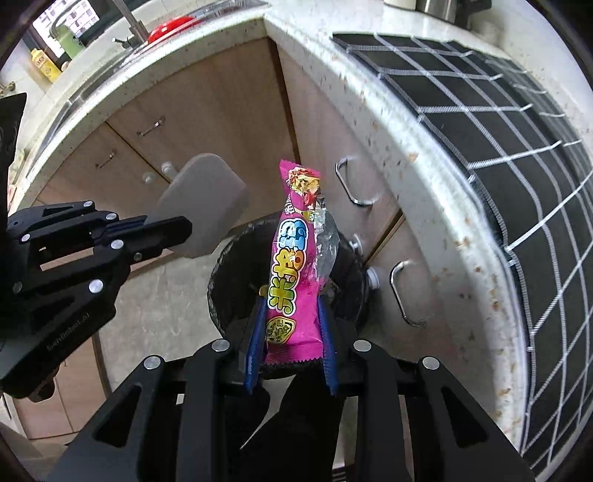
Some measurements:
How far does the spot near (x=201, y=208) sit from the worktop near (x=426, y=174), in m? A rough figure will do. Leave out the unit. 0.13
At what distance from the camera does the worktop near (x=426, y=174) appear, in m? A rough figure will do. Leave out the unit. 0.10
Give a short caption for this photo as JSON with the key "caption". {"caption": "A gripper holds a pink snack wrapper above a black bin in a kitchen"}
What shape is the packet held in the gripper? Long and narrow
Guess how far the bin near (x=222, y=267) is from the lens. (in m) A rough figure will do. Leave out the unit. 0.36
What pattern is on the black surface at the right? A grid of white lines
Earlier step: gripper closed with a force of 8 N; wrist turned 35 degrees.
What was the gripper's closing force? 8 N
